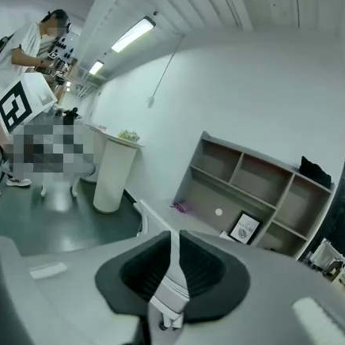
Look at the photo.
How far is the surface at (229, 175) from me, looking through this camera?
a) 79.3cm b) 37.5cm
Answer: a
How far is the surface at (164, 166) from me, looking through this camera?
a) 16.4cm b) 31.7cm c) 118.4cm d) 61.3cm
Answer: c
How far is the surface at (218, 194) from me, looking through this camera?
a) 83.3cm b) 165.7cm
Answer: a
